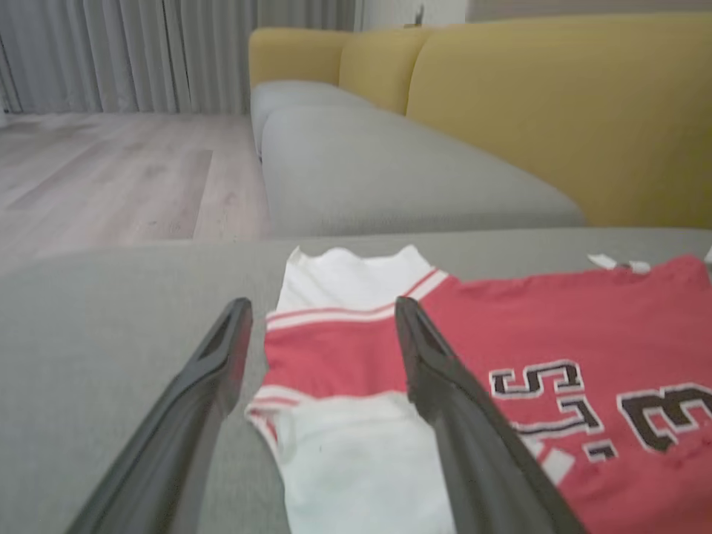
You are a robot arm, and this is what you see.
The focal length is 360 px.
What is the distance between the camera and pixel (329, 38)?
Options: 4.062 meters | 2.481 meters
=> 2.481 meters
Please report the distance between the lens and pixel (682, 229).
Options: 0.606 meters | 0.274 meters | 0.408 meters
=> 0.606 meters
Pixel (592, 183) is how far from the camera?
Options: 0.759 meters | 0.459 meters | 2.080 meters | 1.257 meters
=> 0.759 meters
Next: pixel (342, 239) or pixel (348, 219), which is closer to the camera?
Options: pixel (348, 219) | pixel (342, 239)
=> pixel (342, 239)
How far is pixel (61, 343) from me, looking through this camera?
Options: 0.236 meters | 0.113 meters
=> 0.236 meters
